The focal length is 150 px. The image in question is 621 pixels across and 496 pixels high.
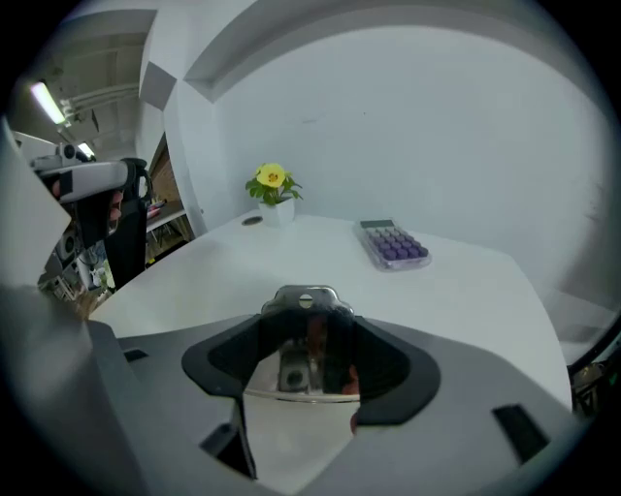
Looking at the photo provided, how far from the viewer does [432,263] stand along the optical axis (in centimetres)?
21.3

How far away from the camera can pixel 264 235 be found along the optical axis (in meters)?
0.338

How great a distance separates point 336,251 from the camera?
26.5 cm

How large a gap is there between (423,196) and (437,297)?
1.011 ft

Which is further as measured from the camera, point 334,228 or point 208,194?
point 208,194

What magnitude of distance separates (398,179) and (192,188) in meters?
0.884

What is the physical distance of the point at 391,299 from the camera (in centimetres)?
16.6

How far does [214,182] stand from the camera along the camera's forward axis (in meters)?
0.676

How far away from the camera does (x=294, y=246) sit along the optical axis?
0.950 feet

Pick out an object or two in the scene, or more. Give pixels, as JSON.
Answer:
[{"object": "metal clip", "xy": [307, 333]}]

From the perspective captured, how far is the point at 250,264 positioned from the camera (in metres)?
0.249

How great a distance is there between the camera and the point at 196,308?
0.170 m

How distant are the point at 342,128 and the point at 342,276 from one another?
0.413 meters

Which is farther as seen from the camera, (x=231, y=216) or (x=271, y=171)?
(x=231, y=216)

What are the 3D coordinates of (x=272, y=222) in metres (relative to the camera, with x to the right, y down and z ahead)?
(-0.101, -0.059, 0.360)

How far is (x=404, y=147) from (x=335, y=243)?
318 millimetres

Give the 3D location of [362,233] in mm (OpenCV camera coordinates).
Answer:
(96, -22, 270)
